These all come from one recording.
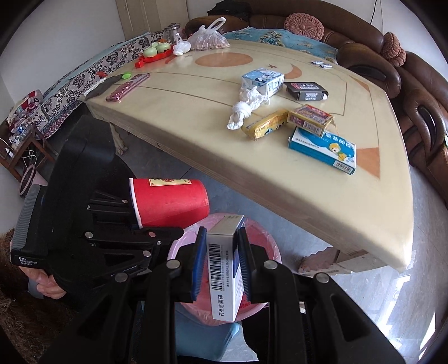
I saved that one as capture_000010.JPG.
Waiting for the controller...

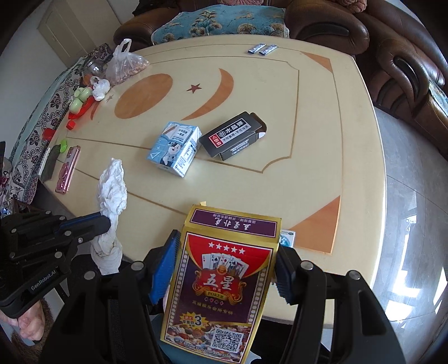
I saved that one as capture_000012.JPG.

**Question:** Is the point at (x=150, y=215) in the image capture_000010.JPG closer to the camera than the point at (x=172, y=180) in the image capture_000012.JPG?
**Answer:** yes

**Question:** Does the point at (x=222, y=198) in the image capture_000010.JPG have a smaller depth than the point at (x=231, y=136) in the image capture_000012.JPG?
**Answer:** no

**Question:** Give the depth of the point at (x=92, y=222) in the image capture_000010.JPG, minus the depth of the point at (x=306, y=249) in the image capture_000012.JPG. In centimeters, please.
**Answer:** -11.2

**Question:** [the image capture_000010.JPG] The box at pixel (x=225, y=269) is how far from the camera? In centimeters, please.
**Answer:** 11.2

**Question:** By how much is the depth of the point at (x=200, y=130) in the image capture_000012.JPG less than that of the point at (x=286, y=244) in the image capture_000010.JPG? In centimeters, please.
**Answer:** 29.5

